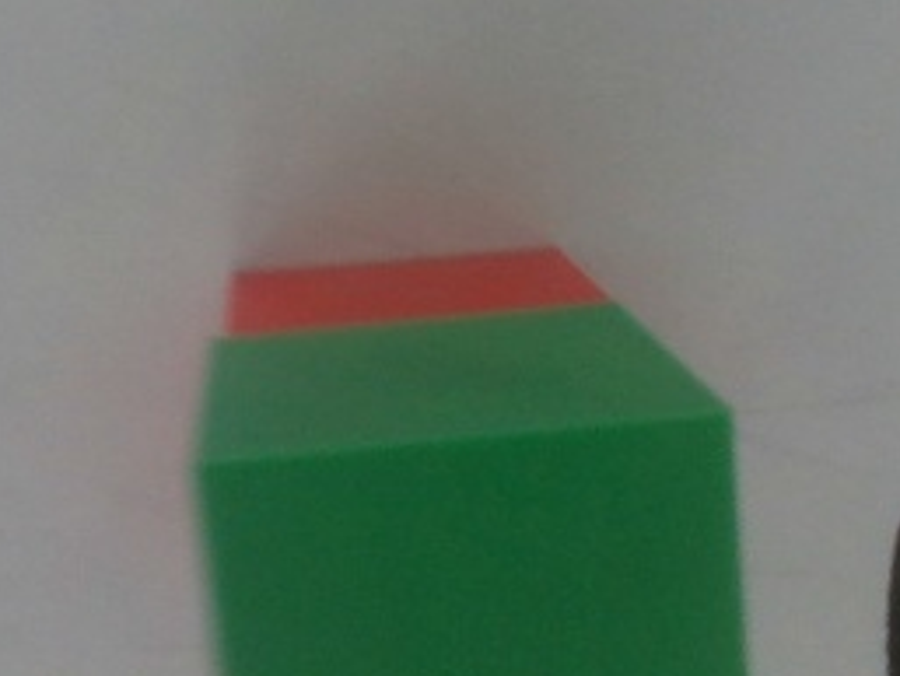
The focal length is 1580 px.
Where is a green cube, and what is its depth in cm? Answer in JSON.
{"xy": [467, 495], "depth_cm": 13.6}
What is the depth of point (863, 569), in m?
0.228
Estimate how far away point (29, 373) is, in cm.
21.7
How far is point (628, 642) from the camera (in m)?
0.140
